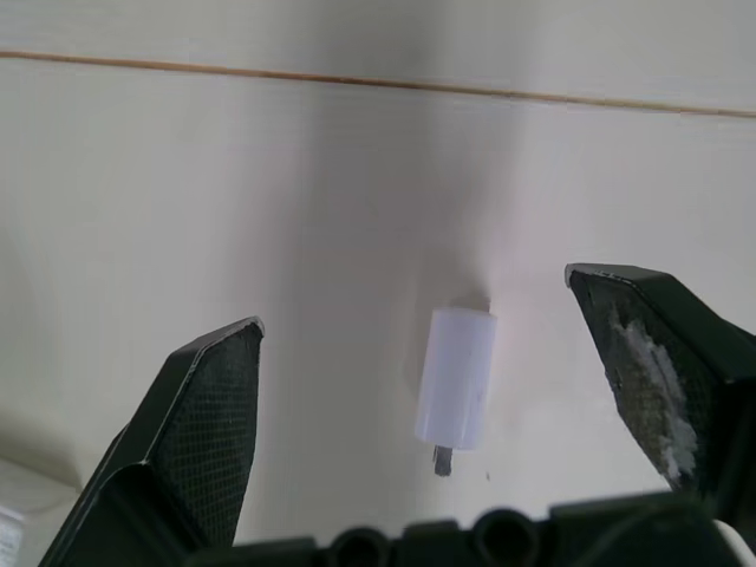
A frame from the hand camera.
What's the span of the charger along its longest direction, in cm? It measures roughly 6.6 cm.
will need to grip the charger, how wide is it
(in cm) About 2.5 cm.
